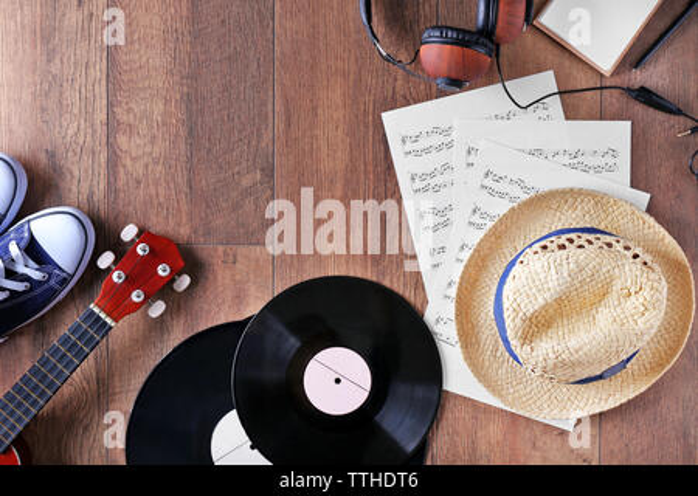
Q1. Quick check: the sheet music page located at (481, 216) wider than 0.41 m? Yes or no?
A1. No.

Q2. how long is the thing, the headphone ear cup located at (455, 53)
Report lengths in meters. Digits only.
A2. 0.080

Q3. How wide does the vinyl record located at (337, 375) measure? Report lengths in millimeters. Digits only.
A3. 249

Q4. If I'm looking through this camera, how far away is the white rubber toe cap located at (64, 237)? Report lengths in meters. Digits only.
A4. 0.846

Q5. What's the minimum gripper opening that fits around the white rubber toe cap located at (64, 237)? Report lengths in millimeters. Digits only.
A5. 79

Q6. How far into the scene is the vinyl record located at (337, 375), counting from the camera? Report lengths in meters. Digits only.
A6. 0.834

